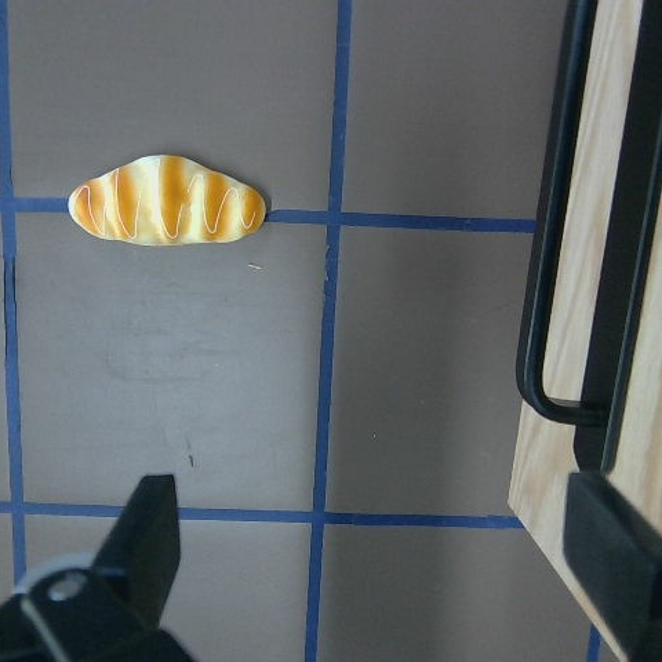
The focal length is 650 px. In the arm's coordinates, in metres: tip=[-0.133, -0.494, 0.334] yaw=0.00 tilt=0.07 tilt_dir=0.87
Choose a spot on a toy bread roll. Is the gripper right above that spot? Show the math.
Toy bread roll: pixel (157, 200)
Where the gripper would land: (332, 321)
Error right in the image ≈ -0.106 m
Error up in the image ≈ 0.081 m
Image right, in the arm's axes = (cos(yaw), sin(yaw)) = (cos(0.00), sin(0.00)) = (1.000, 0.000)
Image up, in the arm's axes = (-sin(yaw), cos(yaw)) = (0.000, 1.000)
Move = error right × image right + error up × image up = -0.106 × (1.000, 0.000) + 0.081 × (0.000, 1.000) = (-0.106, 0.081) m
Target = tip + move = (-0.133, -0.494) + (-0.106, 0.081) = (-0.239, -0.413) m
Distance to move = √((-0.106)² + 0.081²) = 0.133 m
Lined up (within 0.02 m)? 0.133 ≥ 0.02, so no
